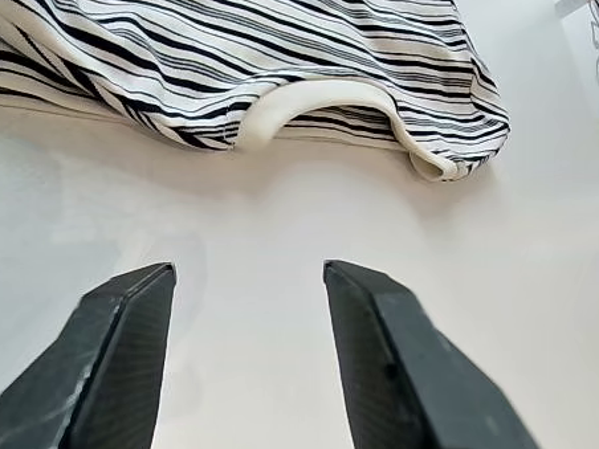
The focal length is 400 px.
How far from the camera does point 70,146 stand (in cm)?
14.3

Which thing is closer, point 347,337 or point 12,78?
point 347,337

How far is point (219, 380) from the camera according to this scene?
14.7cm

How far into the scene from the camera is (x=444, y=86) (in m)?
0.318

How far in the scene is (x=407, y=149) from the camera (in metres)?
0.266

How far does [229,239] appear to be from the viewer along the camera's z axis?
0.564ft

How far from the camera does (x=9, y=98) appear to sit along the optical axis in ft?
0.445

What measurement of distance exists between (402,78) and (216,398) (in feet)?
0.792

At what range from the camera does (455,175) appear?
11.44 inches

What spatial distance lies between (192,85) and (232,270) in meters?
0.085

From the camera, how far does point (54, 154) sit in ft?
0.457

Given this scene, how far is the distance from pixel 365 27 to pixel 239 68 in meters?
0.121

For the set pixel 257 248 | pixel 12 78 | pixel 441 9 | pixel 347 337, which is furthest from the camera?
pixel 441 9

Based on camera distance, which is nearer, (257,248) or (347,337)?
(347,337)

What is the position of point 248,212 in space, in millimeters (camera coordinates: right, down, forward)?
(-23, -5, 182)

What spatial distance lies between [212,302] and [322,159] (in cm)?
10.4

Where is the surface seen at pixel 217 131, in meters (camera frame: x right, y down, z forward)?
(-0.036, -0.041, 0.178)
